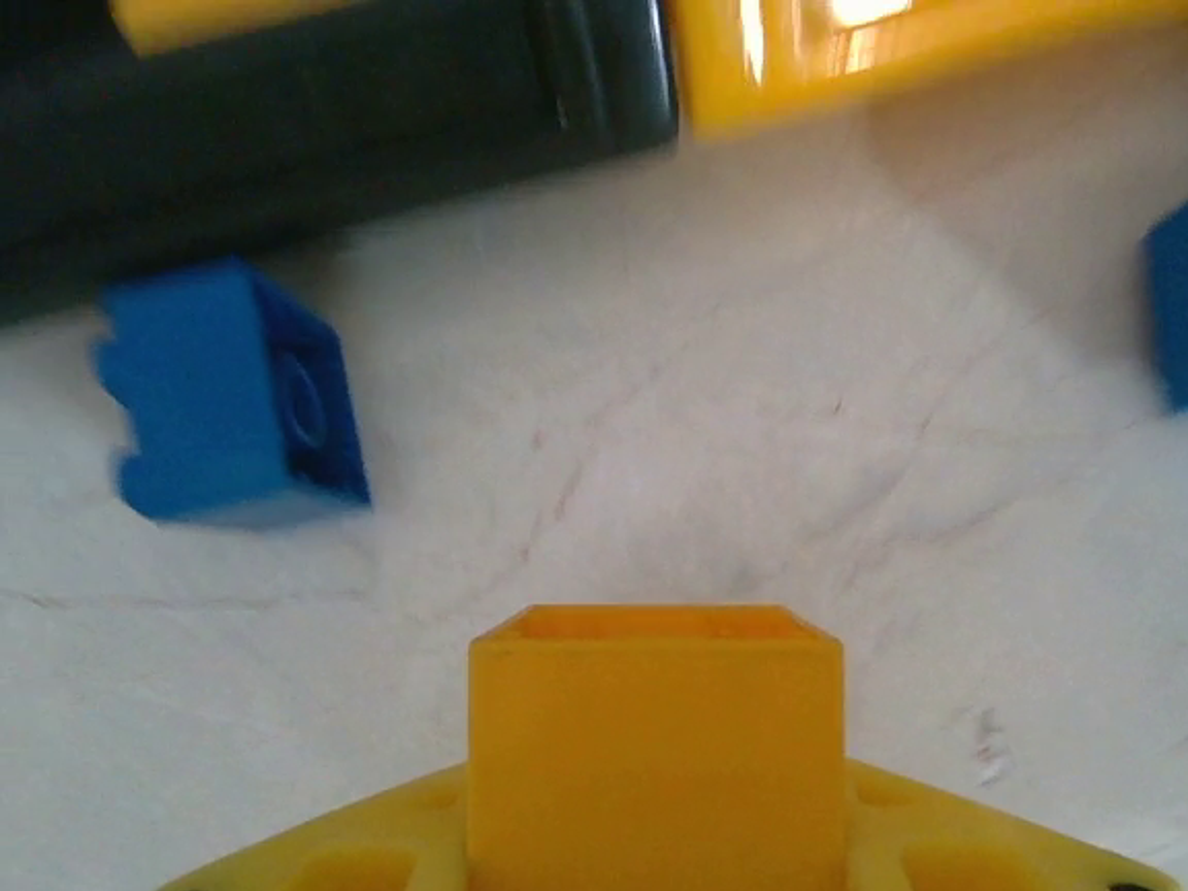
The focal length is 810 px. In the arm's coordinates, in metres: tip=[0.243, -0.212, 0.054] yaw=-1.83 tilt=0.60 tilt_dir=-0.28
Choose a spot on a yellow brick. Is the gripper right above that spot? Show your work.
Yellow brick: pixel (654, 766)
Going straight down, the gripper lands at: (655, 804)
Gap right in the picture ≈ 0.000 m
Gap up in the picture ≈ 0.009 m
Picture right, in the arm's axes = (cos(yaw), sin(yaw)) = (cos(-1.83), sin(-1.83)) = (-0.256, -0.967)
Picture up, in the arm's axes = (-sin(yaw), cos(yaw)) = (0.967, -0.256)
Move = gap right × picture right + gap up × picture up = 0.000 × (-0.256, -0.967) + 0.009 × (0.967, -0.256) = (0.009, -0.002) m
Target = tip + move = (0.243, -0.212) + (0.009, -0.002) = (0.252, -0.214) m
Distance to move = √(0.009² + (-0.002)²) = 0.009 m
Lined up (within 0.02 m)? 0.009 < 0.02, so yes
